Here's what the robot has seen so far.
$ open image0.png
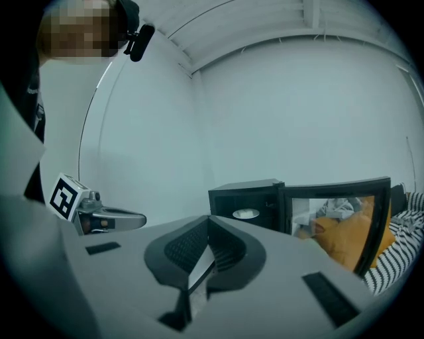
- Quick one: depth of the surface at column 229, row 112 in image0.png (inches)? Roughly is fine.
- 40 inches
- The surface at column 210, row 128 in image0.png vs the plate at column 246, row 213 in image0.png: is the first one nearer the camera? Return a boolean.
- false
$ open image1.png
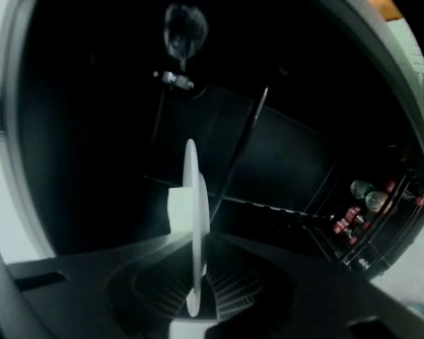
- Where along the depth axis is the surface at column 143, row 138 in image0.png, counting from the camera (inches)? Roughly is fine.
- 23 inches
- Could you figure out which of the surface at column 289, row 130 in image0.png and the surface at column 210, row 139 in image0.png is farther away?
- the surface at column 210, row 139 in image0.png
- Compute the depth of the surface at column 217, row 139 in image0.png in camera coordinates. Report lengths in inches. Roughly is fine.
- 42 inches
